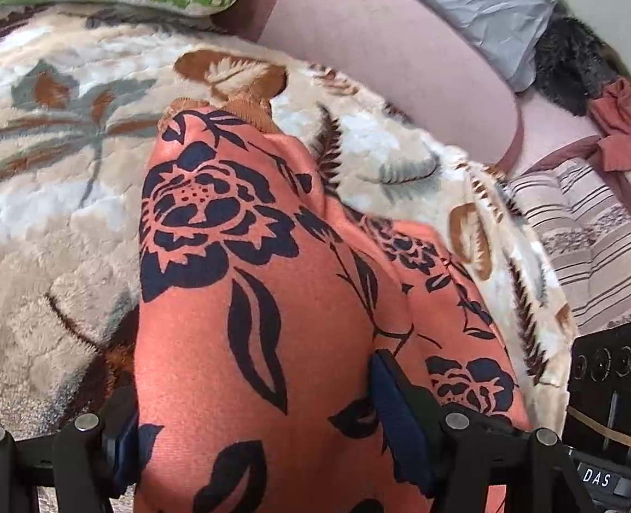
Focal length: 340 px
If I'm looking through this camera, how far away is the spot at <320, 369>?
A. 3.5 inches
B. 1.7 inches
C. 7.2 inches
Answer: A.
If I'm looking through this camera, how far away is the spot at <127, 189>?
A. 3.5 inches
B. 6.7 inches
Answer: B.
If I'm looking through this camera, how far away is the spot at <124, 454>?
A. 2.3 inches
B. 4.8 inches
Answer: A.
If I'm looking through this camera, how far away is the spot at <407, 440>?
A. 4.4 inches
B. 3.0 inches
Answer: B.
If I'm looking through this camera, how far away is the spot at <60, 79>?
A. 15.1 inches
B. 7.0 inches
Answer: B.
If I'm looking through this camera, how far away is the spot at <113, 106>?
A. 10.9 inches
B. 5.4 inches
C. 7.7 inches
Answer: C.
